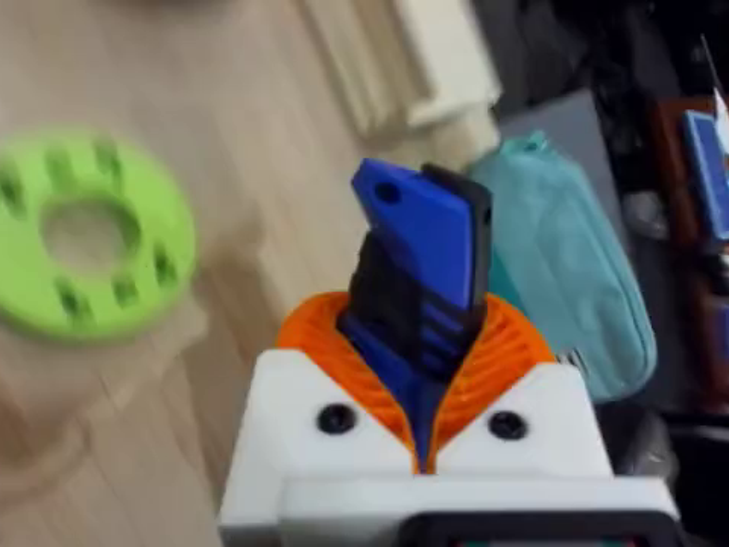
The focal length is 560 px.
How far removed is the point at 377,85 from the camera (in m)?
0.372

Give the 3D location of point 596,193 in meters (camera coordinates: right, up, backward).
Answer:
(0.558, 0.193, -1.296)

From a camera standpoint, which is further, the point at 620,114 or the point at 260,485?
the point at 620,114

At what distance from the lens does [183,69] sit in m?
0.299

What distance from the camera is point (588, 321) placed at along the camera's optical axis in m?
0.418

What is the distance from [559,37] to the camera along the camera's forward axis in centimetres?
250.9

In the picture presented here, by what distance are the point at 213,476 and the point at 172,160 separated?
15.5cm

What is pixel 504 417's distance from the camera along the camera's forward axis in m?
0.141

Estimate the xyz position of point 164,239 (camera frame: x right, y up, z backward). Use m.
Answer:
(-0.087, 0.015, -0.253)

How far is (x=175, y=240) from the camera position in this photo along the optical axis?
0.256 m

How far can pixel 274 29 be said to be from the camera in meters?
0.345

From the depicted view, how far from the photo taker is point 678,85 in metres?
2.398

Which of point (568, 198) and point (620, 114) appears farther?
point (620, 114)

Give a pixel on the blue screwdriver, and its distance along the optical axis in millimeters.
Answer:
(418, 260), 167 millimeters

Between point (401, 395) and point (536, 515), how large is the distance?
73mm

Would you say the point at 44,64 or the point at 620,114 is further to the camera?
the point at 620,114

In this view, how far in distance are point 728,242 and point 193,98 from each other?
4.324ft

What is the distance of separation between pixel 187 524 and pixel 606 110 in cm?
271.5
